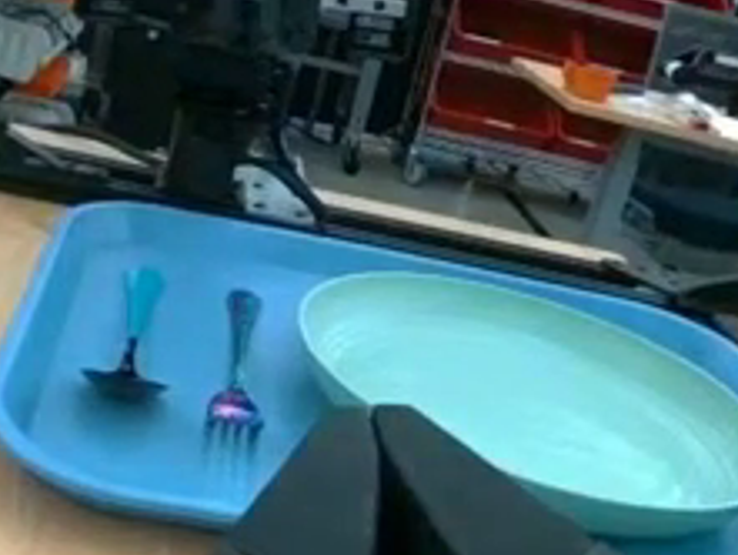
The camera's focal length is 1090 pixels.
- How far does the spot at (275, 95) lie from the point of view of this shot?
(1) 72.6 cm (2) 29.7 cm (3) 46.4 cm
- (1) 72.6 cm
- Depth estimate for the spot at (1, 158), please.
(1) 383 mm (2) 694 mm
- (2) 694 mm
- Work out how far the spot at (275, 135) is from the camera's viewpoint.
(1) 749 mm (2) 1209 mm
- (1) 749 mm
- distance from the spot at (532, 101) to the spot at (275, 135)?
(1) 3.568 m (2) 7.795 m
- (1) 3.568 m
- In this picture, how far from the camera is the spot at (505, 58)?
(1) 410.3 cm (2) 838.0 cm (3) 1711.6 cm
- (1) 410.3 cm
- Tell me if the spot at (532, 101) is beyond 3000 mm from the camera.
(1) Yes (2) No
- (1) Yes
